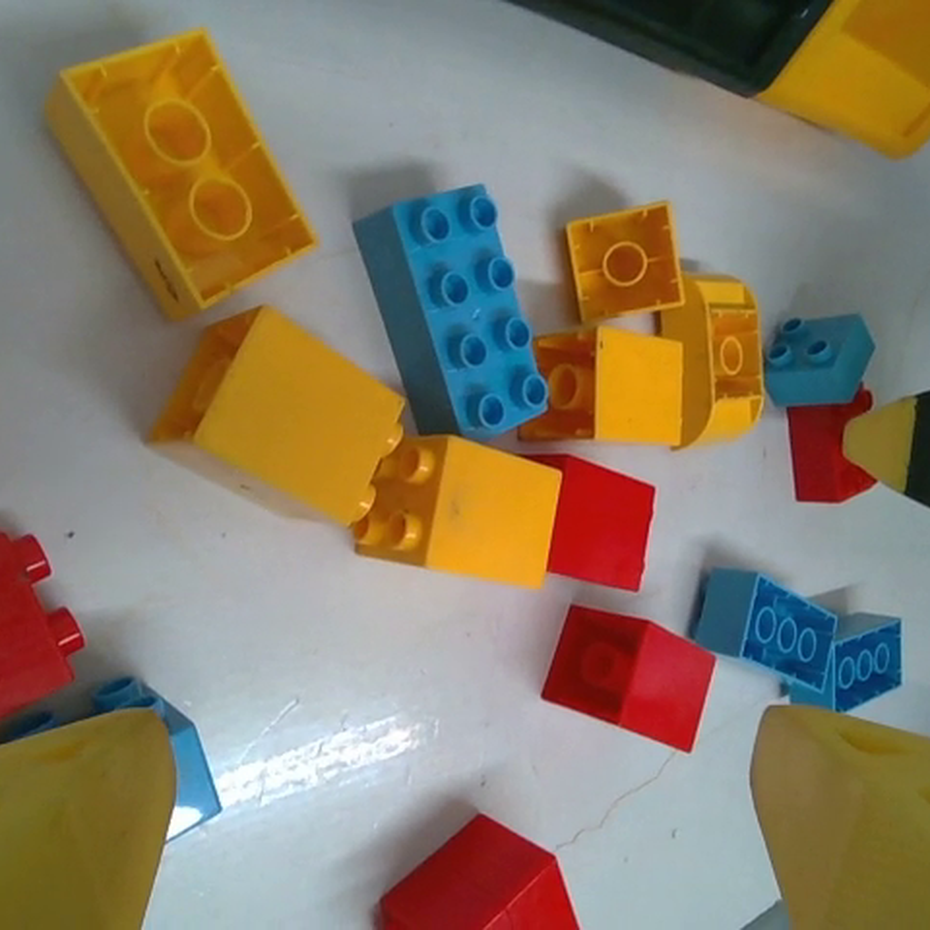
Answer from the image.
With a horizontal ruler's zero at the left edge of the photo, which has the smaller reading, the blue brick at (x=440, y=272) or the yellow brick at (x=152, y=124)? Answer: the yellow brick
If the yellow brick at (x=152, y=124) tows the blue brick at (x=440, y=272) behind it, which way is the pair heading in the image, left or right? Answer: left
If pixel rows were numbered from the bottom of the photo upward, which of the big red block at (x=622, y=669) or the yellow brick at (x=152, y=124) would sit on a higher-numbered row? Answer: the yellow brick
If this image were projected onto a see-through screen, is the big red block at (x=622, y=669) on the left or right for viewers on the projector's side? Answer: right
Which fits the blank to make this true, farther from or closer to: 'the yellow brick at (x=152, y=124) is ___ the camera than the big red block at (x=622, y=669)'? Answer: closer to
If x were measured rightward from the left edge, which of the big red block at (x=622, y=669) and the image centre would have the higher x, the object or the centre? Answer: the object
